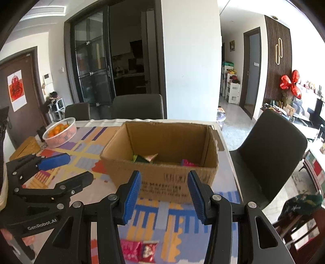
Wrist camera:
Camera distance of the spot at [184, 114] in cm? No need to be exact. Don't use digits.
one hundred forty-four centimetres

how far between the spot at [192, 103] and the spot at [199, 113]
(Unit: cm) No need to be exact. Don't use digits.
sixteen centimetres

Does the spot at [198, 149] lie beyond 18 centimetres of the camera? Write 1 for yes and 0 for no.
1

Can you measure the spot at [184, 114] to the spot at [252, 161] in cm? No need to be exact. Don't use digits.
ninety-nine centimetres

Of the spot at [192, 103] and the spot at [219, 212], which has the smaller depth?
the spot at [219, 212]

Compare the depth of the spot at [181, 199] and the spot at [252, 161]; which is closer to the camera?
the spot at [181, 199]

In this picture, how far from the camera is the spot at [199, 113] in cm? No need to be exact. Don't use digits.
one hundred forty-one centimetres

